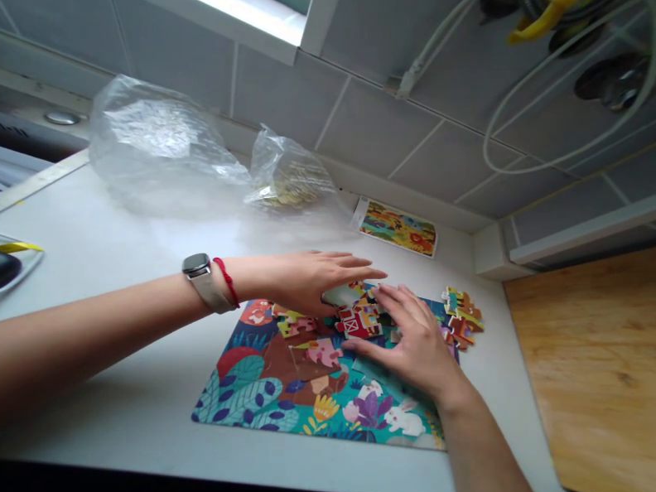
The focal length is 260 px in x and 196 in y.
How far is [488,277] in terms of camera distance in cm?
48.7

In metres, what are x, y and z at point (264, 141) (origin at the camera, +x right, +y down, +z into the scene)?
(-0.084, -0.184, 0.346)

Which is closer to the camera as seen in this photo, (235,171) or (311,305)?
(311,305)

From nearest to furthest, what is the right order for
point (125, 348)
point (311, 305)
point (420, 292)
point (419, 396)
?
point (125, 348), point (311, 305), point (419, 396), point (420, 292)

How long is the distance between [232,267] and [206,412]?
0.603 feet

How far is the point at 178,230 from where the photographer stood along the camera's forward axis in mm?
348

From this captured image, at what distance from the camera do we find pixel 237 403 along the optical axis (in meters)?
0.249

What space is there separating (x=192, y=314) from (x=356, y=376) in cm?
21.8

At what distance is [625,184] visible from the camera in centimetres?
35.3

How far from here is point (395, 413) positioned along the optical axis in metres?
0.290

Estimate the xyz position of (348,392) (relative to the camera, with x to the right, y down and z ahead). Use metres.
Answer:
(0.024, 0.220, 0.288)

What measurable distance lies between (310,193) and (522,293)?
0.447 m

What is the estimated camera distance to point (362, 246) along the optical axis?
436mm

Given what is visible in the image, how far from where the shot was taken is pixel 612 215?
1.158ft

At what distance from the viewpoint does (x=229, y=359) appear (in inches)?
10.58

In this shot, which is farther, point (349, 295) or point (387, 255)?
point (387, 255)

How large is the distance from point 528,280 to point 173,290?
1.823ft

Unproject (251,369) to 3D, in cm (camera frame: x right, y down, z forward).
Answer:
(-8.1, 17.3, 27.0)

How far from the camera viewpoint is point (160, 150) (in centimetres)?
30.4

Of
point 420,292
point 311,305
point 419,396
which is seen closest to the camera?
point 311,305

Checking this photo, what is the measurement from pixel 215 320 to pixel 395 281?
266 mm

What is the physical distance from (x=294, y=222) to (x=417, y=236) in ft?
0.784
